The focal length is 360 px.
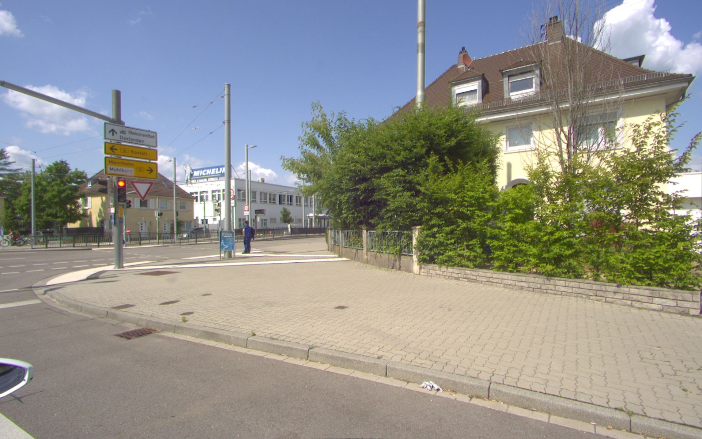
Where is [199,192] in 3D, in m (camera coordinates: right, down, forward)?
(-29.21, -6.19, 69.16)

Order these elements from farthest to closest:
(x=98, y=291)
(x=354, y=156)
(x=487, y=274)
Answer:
(x=354, y=156), (x=98, y=291), (x=487, y=274)

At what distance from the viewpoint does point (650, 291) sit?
5360 mm

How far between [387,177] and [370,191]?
5.03 ft

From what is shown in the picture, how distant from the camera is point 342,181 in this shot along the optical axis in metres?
13.1

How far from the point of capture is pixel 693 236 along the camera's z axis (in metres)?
5.28

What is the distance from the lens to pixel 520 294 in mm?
6671

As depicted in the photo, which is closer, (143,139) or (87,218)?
(143,139)

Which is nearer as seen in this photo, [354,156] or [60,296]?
[60,296]

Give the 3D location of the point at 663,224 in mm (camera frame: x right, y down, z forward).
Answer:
(4650, -20, 5357)

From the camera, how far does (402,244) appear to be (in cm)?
1051

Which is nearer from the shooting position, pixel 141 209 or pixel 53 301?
pixel 53 301

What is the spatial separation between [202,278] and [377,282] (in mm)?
5077

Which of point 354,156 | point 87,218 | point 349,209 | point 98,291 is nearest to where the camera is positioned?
point 98,291

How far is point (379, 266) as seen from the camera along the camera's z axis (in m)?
11.7

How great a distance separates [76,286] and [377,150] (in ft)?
28.0

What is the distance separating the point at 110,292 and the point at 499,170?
51.7 ft

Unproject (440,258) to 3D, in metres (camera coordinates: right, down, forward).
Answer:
(2.18, 0.77, 8.84)

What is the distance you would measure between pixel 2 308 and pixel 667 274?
11.7m

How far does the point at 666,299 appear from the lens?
17.1 feet

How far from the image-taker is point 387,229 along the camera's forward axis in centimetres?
1128

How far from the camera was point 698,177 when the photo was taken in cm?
1324

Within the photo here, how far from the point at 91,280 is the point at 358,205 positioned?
8.31 m
